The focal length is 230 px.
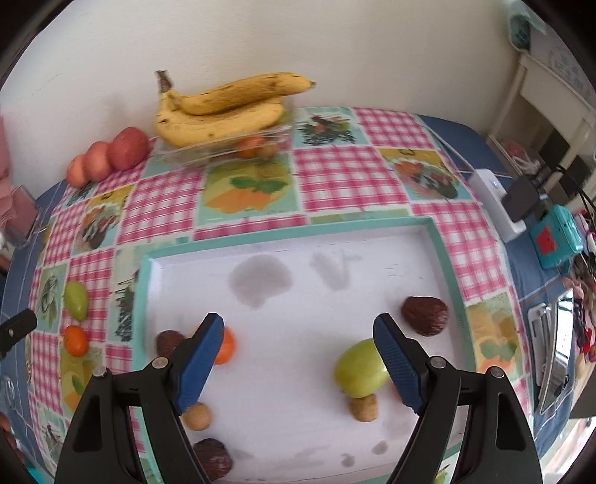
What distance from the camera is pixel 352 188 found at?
0.819 ft

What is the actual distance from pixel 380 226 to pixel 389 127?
0.785ft

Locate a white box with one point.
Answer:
(495, 201)

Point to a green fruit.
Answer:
[76,300]

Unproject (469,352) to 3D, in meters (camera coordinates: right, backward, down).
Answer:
(0.154, -0.147, 0.086)

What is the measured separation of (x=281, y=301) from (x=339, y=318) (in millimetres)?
53

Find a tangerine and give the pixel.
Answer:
[75, 340]

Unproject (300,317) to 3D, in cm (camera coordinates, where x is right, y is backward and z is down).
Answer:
(0.3, -19.1, 5.2)

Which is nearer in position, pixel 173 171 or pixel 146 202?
pixel 146 202

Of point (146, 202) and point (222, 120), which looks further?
point (146, 202)

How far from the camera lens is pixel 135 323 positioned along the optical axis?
0.161m

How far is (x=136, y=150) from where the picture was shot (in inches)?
11.14

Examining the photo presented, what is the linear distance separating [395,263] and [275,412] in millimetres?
175

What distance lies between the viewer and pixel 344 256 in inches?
8.46

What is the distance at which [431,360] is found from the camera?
6.8 cm

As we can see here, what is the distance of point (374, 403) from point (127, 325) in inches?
9.83

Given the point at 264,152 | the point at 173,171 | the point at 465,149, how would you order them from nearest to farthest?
1. the point at 264,152
2. the point at 173,171
3. the point at 465,149

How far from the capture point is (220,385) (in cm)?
16.5

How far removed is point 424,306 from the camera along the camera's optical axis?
0.166 meters

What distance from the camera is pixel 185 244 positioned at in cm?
19.6
